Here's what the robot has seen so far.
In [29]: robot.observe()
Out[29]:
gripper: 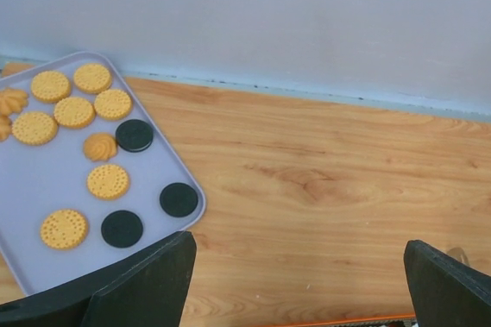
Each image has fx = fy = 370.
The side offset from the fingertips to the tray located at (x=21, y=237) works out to 32 centimetres to the left.
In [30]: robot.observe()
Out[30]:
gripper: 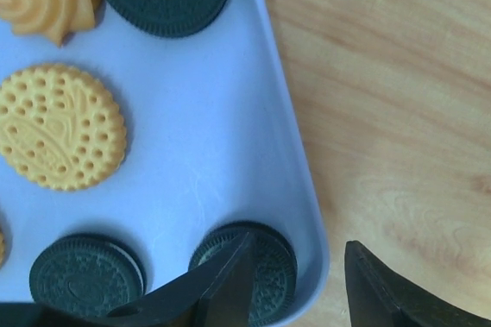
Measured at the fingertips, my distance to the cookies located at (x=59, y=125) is 10 centimetres.
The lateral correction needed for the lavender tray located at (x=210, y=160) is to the left.
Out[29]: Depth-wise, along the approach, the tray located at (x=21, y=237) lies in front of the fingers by 15 centimetres.
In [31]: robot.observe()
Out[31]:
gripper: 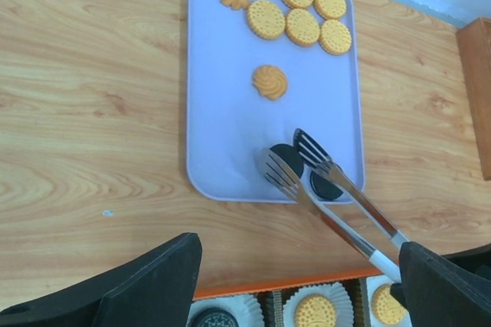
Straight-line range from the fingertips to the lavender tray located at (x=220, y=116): 29 centimetres.
